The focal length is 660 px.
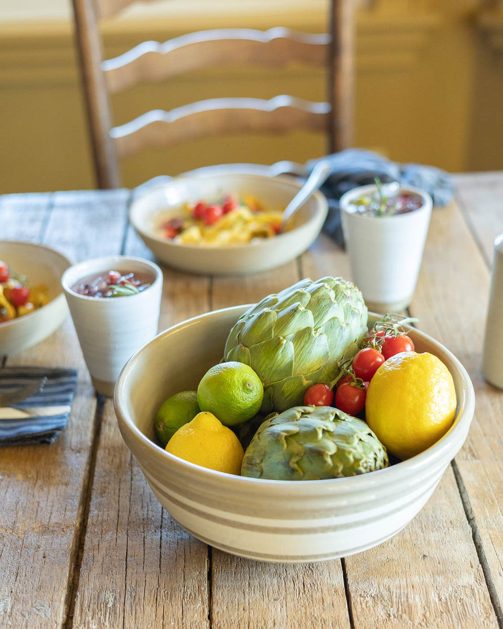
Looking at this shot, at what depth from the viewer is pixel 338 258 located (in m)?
1.12

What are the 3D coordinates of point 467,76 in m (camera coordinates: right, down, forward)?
(0.86, -0.95, 2.63)

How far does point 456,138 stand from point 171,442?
253 cm

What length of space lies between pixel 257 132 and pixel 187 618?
133cm

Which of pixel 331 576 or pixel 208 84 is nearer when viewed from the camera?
pixel 331 576

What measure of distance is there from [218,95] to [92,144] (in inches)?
47.1

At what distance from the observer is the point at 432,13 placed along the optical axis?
2461 mm

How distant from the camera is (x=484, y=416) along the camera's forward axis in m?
0.75

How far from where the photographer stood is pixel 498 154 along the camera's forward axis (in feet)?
8.37

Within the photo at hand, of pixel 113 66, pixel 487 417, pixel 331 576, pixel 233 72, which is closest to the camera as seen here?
pixel 331 576

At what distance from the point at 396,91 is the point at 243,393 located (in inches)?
92.3

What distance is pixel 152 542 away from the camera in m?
0.60

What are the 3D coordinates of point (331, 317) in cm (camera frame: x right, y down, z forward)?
(8, 0, 63)

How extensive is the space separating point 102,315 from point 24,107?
6.93ft

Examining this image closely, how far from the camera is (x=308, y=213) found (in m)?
1.17

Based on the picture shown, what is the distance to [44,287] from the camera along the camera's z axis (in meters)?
1.03

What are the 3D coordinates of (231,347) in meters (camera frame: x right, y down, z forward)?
(-0.02, 0.03, 0.65)

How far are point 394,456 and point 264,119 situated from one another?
1.24m

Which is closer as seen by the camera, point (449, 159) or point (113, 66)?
point (113, 66)

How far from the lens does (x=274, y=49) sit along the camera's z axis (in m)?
1.59

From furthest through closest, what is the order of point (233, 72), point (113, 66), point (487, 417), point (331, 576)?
point (233, 72) > point (113, 66) > point (487, 417) > point (331, 576)

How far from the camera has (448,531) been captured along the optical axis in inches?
23.8

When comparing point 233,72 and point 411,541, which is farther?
point 233,72
